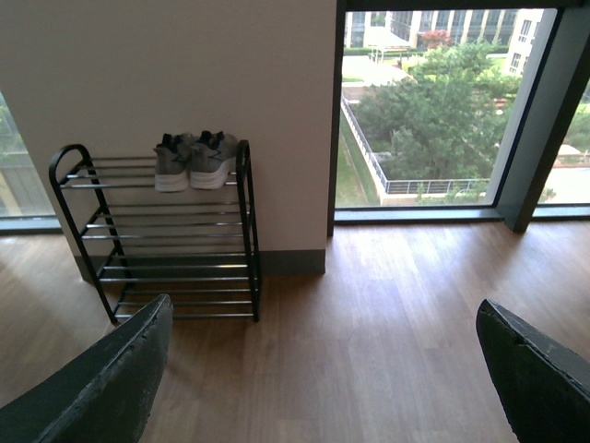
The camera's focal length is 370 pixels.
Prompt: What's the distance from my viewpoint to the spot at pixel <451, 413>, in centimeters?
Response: 88.2 cm

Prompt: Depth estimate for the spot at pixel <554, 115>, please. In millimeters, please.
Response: 1296 mm

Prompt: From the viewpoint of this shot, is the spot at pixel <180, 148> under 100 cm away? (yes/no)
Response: yes

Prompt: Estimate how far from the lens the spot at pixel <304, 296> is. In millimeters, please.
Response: 1208 mm

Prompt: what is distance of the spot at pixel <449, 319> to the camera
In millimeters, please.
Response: 1134 mm

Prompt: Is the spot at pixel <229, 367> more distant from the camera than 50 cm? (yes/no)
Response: yes

